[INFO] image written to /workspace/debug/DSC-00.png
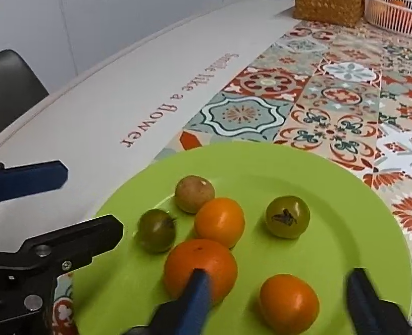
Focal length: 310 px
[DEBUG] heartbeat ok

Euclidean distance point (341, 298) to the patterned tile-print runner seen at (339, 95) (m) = 0.279
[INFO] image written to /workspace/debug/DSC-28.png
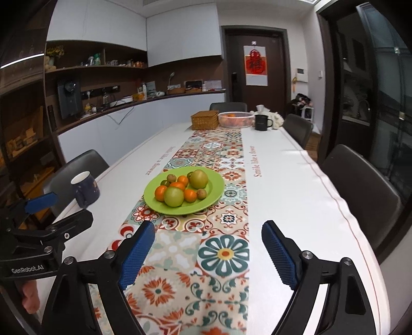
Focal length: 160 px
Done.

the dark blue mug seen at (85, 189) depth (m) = 0.372
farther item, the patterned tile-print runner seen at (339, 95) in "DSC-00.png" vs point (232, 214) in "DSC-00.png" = patterned tile-print runner seen at (339, 95) in "DSC-00.png"
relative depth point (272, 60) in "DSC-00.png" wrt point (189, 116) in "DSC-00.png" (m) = 0.114
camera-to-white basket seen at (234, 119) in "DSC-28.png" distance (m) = 0.971
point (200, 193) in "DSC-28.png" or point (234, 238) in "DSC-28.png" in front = point (234, 238) in "DSC-28.png"
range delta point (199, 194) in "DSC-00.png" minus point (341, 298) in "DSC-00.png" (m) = 0.058
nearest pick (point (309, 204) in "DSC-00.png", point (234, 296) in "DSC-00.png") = point (234, 296) in "DSC-00.png"
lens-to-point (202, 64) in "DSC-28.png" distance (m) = 1.854
